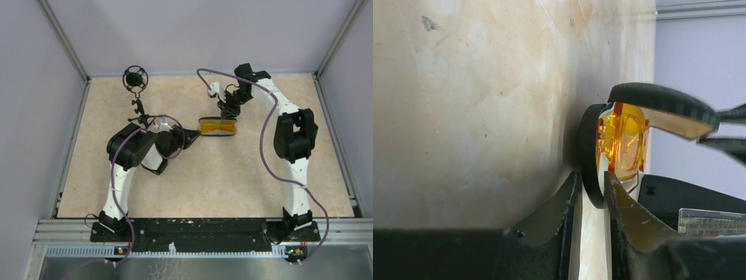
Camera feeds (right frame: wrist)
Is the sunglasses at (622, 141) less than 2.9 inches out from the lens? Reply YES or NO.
NO
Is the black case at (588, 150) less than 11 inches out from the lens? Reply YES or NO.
YES
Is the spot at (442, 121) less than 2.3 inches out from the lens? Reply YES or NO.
NO
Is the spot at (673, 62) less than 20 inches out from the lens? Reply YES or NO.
NO
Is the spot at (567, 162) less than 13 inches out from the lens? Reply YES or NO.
YES
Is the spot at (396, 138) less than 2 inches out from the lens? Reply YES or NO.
NO
